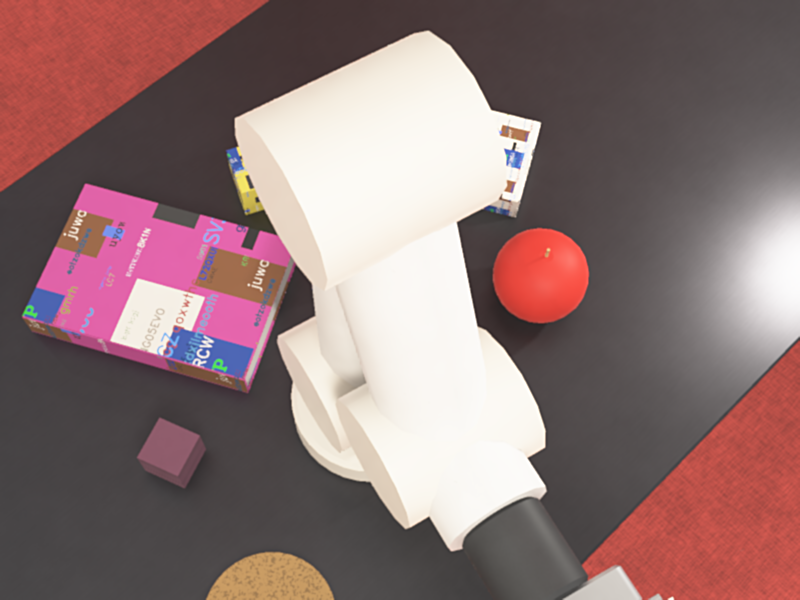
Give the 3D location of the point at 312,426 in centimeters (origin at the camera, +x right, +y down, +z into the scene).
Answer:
(-6.6, 9.5, 83.8)

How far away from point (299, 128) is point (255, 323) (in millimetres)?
395

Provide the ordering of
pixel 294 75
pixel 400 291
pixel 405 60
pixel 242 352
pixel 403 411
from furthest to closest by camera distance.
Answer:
1. pixel 294 75
2. pixel 242 352
3. pixel 403 411
4. pixel 400 291
5. pixel 405 60

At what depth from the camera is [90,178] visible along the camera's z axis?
3.164ft

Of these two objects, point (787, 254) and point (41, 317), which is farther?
point (787, 254)

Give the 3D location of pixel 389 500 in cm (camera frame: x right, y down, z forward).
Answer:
(-0.7, 12.7, 70.7)

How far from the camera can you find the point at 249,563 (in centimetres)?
82.5

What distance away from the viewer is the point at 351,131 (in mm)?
502

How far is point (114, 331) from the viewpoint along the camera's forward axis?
87.4cm

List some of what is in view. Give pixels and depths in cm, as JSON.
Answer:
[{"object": "block", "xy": [172, 452], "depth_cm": 82.8}]

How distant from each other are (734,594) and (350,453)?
3.726 feet

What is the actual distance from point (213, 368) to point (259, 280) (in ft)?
0.27

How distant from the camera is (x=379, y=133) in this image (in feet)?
1.65

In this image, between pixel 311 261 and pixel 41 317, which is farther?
pixel 41 317

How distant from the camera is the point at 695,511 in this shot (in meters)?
1.81

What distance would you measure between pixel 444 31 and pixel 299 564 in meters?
0.51

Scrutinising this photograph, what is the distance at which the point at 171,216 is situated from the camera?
0.92m

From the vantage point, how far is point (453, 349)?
0.62 meters
